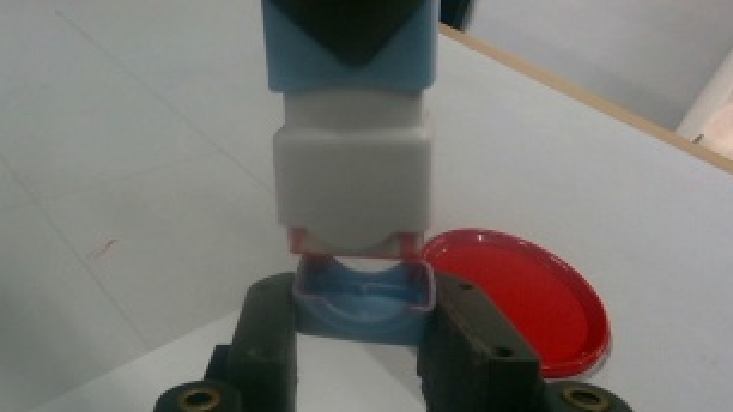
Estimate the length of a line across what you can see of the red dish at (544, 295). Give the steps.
Actual size ≈ 7.2 cm
Opposite edges: (465, 231), (598, 361)
Size in the image = √((598 − 465)² + (361 − 231)²) = 186 px
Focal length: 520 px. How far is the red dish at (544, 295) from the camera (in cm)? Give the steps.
Distance = focal length × actual size ÷ size in the image = 520 × 7.2 ÷ 186 = 20.1 cm
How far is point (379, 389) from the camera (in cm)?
17.3
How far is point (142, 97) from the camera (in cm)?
28.5
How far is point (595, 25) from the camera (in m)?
1.429
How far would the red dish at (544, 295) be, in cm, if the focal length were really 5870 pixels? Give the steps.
Distance = focal length × actual size ÷ size in the image = 5870 × 7.2 ÷ 186 = 227.2 cm
